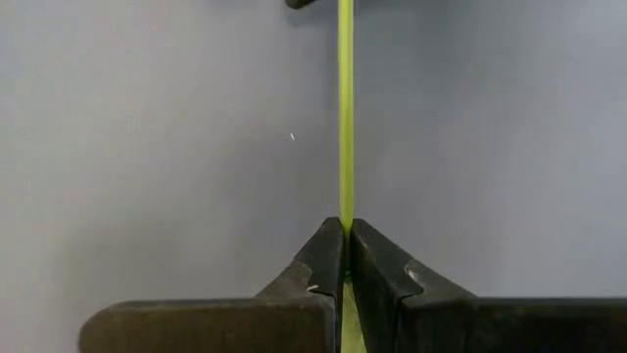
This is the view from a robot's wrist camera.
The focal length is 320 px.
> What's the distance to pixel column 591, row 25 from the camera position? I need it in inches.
Close to 7.1 inches.
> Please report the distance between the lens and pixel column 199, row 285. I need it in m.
0.125 metres, roughly.
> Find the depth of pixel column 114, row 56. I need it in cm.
Its depth is about 10.9 centimetres.
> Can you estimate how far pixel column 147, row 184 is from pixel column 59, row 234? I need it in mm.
~33 millimetres
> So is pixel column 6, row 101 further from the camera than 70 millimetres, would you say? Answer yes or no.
yes
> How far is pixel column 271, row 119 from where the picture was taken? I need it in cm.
I'd say 12.8 centimetres.
